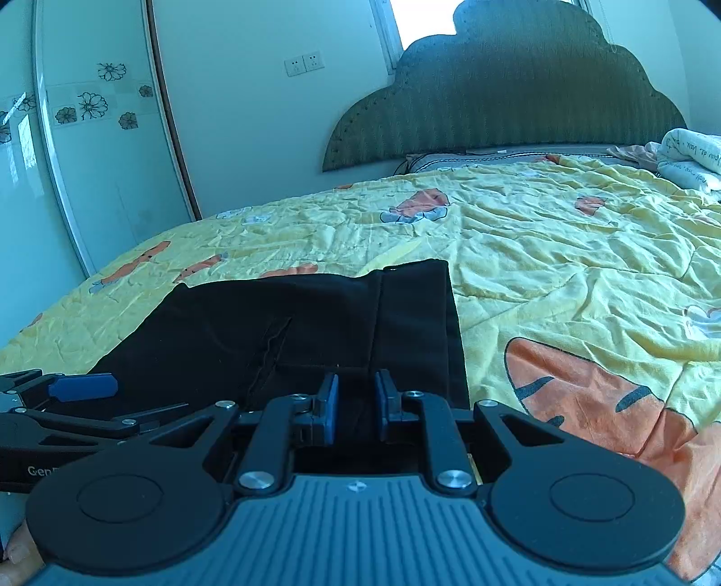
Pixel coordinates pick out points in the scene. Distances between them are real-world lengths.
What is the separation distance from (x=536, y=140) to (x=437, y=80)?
51.7 centimetres

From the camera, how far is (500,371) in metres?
0.17

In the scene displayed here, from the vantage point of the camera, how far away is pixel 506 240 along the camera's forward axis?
1.018ft

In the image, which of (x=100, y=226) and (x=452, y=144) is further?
(x=452, y=144)

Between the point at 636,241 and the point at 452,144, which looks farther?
the point at 452,144

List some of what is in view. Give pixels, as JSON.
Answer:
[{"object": "glass wardrobe door", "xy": [90, 180]}]

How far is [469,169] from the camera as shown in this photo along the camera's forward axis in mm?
691

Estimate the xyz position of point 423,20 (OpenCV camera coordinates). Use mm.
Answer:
(302, -1266, 1106)

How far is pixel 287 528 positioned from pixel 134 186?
155.3 cm

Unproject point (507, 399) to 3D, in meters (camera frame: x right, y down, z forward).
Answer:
(0.076, 0.049, 0.152)

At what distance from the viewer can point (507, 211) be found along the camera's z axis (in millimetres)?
399

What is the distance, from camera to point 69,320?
40.5 cm

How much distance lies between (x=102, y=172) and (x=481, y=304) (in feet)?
4.60

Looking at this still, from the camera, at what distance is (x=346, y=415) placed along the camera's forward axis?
0.13 m

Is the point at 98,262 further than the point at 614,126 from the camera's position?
No

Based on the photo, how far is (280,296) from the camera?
9.33 inches

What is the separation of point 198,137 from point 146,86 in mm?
417

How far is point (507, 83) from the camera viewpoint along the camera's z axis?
113.5 cm
